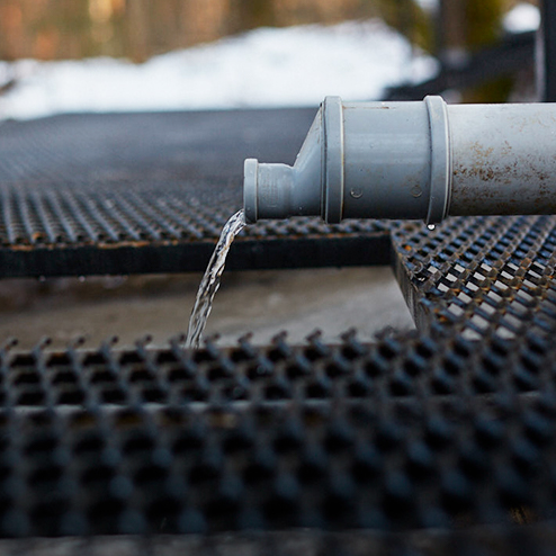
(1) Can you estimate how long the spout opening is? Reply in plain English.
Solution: The overall length of the spout opening works out to 6.3cm.
